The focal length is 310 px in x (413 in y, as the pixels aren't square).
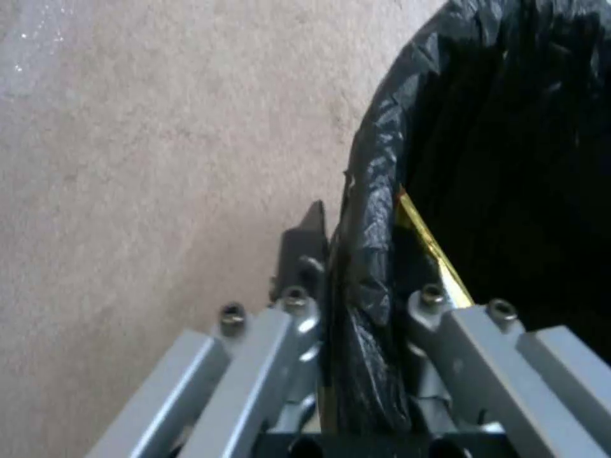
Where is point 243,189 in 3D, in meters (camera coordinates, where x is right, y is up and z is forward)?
(-0.060, 0.031, 0.311)

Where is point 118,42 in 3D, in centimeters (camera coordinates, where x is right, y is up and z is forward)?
(-19.1, 14.5, 31.8)

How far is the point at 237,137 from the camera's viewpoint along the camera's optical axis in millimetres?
322

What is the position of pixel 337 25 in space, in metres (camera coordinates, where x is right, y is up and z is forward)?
(0.045, 0.202, 0.405)

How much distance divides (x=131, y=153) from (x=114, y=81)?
63 mm

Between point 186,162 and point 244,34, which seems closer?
point 186,162

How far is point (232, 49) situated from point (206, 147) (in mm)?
101

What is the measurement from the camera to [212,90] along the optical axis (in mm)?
329

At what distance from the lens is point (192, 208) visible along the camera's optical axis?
299mm

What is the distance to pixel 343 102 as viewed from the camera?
1.211 ft

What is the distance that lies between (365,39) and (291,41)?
4.11 inches

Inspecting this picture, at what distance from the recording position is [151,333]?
0.316m

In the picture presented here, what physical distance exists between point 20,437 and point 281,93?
0.353 m

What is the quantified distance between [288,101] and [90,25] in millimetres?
211

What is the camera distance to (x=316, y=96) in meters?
0.362

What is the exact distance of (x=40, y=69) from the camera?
1.005 feet

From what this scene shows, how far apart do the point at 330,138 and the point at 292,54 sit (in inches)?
3.68

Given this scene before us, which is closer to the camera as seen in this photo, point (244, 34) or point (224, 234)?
point (224, 234)

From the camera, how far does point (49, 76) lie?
30.5 cm

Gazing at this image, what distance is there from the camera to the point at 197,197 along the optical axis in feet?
0.985
